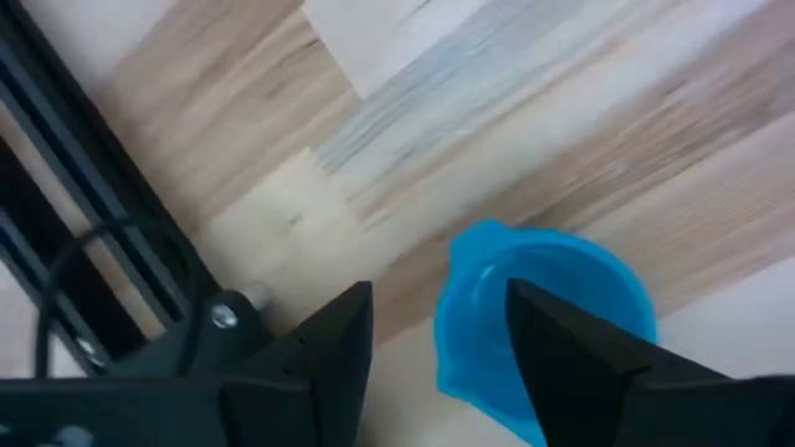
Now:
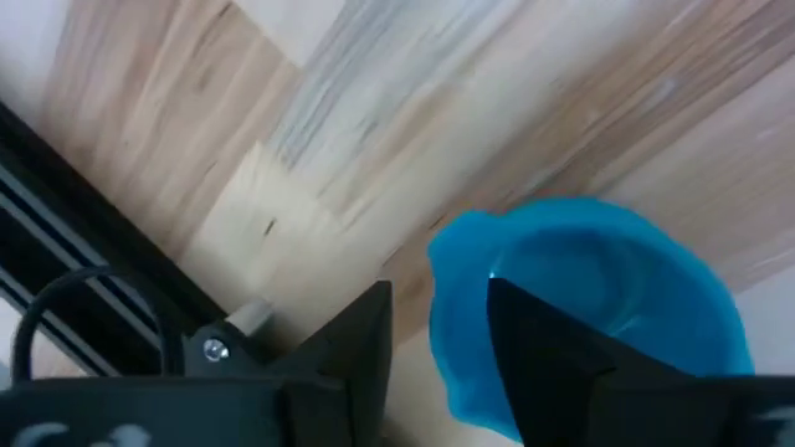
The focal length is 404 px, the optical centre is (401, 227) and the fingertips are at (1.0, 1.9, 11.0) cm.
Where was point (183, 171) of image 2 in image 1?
[227, 159]
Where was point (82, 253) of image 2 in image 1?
[106, 210]
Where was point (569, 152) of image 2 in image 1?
[550, 201]
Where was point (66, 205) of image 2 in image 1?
[105, 165]
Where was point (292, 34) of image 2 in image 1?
[362, 72]
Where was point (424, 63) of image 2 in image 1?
[461, 115]
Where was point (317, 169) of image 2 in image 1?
[352, 179]
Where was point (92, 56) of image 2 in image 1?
[179, 47]
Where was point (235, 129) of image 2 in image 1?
[289, 133]
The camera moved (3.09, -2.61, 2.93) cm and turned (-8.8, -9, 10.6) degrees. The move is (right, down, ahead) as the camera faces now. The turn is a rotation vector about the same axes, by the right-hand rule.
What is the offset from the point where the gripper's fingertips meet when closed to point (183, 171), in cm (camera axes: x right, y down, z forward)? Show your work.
Match in image 1: (227, 159)
Lens distortion: small
With the camera's turn undone = (227, 159) rotated by (8.8, 9, -10.6) degrees = (279, 126)
Disparity in x = 279 − 183 = 96 px
Pixels from centre = 279 − 401 = -122 px
Depth = (focal length × move right − pixels from centre × move ahead) / disparity = (404 × 3.09 − (-122) × 2.93) / 96 = (1248.36 − (-357.46)) / 96 = 1605.82 / 96 = 16.7 cm
Right of the camera = (x − centre x) × depth / focal length = (183 − 401) × 16.7 / 404 = -9.0 cm
Down from the camera = (y − centre y) × depth / focal length = (171 − 227) × 16.7 / 404 = -2.3 cm
From the fingertips = (right, down, depth) − fingertips = (-9.0, -2.3, 16.7) − (1.0, 1.9, 11.0) = (-10.0, -4.2, 5.7) cm
Would closing now pinch that exact spot? no
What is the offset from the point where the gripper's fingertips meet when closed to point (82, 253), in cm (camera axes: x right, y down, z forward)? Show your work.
Match in image 1: (106, 210)
Lens distortion: small
With the camera's turn undone = (106, 210) rotated by (8.8, 9, -10.6) degrees = (188, 197)
Disparity in x = 188 − 82 = 106 px
Pixels from centre = 188 − 401 = -213 px
Depth = (focal length × move right − pixels from centre × move ahead) / disparity = (404 × 3.09 − (-213) × 2.93) / 106 = (1248.36 − (-624.09)) / 106 = 1872.45 / 106 = 17.7 cm
Right of the camera ≈ -14.2 cm
Down from the camera ≈ 1.2 cm
From the fingertips = (right, down, depth) − fingertips = (-14.2, 1.2, 17.7) − (1.0, 1.9, 11.0) = (-15.2, -0.7, 6.7) cm
Would closing now pinch that exact spot? no
